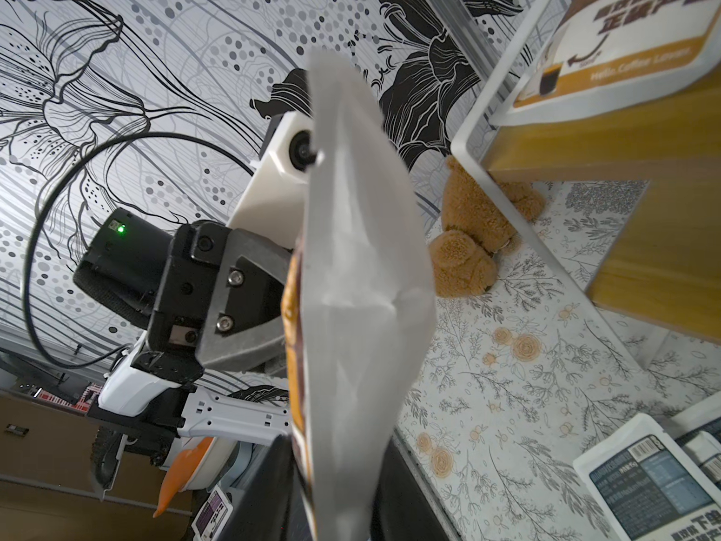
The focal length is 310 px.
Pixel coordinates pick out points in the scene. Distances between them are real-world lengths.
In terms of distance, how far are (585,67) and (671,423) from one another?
14.04 inches

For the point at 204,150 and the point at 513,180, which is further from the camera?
the point at 204,150

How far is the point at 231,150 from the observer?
24.33 inches

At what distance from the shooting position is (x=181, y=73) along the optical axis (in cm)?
54.5

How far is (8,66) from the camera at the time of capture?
0.45 meters

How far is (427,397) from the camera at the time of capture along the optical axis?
55.9cm

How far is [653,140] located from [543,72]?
6.4 centimetres

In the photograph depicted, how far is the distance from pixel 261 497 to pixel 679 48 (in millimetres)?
187

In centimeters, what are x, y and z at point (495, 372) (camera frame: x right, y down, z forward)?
(20.1, 14.4, 49.3)

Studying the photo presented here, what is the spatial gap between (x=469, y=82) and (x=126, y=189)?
79.3cm

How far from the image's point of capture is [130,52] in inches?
19.92

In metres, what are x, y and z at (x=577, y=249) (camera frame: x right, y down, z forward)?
(0.318, -0.029, 0.497)

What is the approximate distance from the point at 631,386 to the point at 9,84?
3.165ft

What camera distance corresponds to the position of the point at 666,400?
1.166 ft

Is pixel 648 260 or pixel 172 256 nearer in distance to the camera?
pixel 172 256

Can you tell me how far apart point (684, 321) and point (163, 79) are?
0.74 meters

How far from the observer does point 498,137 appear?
19.8cm

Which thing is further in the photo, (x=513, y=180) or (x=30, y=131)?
(x=30, y=131)

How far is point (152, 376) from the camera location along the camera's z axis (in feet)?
1.12

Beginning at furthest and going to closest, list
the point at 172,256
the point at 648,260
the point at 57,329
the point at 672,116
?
the point at 57,329
the point at 648,260
the point at 172,256
the point at 672,116

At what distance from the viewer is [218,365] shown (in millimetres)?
143

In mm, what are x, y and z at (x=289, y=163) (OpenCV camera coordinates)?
(-41, -57, 176)

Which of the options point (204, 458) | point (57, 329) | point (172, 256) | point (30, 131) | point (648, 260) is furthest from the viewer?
point (204, 458)
